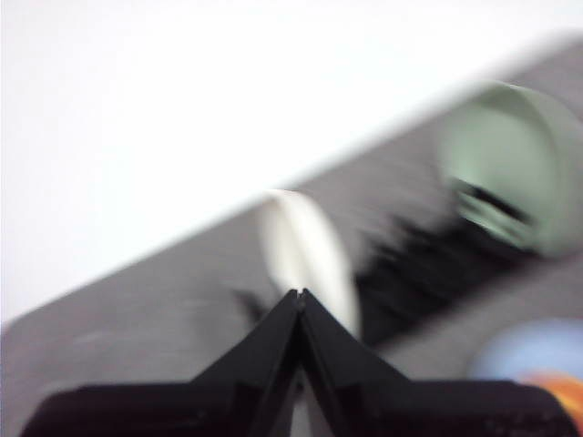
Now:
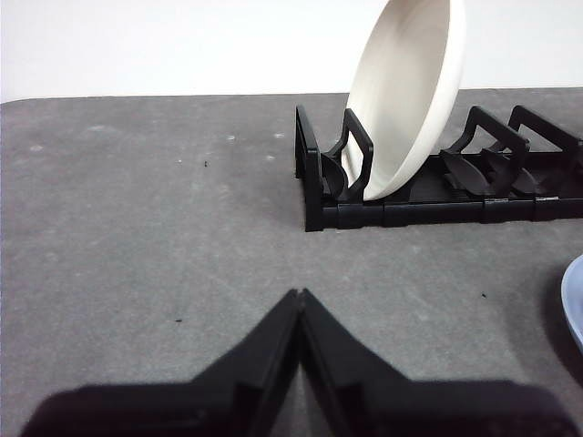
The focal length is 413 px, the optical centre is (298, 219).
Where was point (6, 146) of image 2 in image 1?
[23, 393]
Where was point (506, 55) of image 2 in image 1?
[387, 118]
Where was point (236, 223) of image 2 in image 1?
hidden
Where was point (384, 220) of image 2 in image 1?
hidden
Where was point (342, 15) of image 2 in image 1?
[243, 149]
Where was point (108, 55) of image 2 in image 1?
[65, 260]
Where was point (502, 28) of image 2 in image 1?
[375, 102]
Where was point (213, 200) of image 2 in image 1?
hidden
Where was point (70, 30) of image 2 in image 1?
[25, 256]
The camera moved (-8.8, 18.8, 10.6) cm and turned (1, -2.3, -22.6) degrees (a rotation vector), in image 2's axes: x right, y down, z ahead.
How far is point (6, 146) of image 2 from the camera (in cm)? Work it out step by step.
Match in image 1: (23, 393)
Lens distortion: small
Without the rotation = (23, 393) rotated by (-1, 2.3, 22.6) degrees = (-1, 283)
Parallax in y = 283 - 146 = 137 px
Pixels from centre = 283 - 219 = 64 px
Depth = (focal length * move down - pixels from centre * move ahead) / parallax = (413 * 18.8 - 64 * 10.6) / 137 = (7764.4 - 678.4) / 137 = 7086 / 137 = 51.7 cm
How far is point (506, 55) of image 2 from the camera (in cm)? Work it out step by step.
Match in image 1: (387, 118)
Lens distortion: small
Without the rotation = (387, 118) rotated by (-1, 2.3, 22.6) degrees = (435, 170)
Parallax in y = 170 - 55 = 115 px
Pixels from centre = 170 - 219 = -49 px
Depth = (focal length * move down - pixels from centre * move ahead) / parallax = (413 * 18.8 - (-49) * 10.6) / 115 = (7764.4 - (-519.4)) / 115 = 8283.8 / 115 = 72.0 cm
